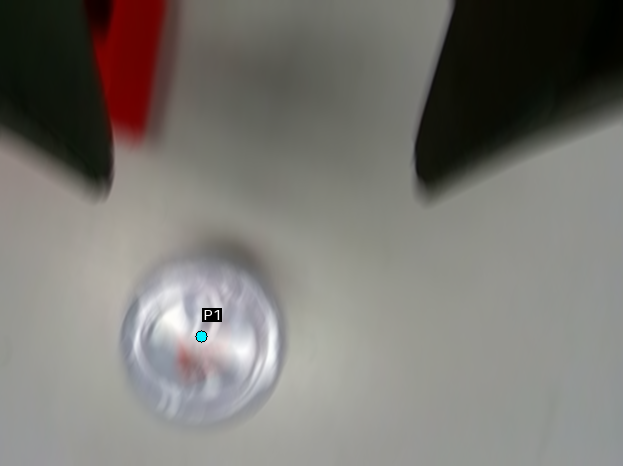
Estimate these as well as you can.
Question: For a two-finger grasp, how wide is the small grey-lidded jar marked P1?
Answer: 2.3 inches.

